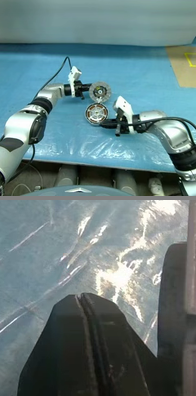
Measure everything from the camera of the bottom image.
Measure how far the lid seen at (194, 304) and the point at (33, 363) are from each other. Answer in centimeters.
They're about 4.0 cm apart.
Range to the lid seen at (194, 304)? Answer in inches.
Roughly 3.1 in.
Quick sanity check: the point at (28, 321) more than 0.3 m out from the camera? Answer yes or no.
No.
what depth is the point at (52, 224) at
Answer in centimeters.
Depth: 23.8 cm.
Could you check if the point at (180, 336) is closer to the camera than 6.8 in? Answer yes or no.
Yes.
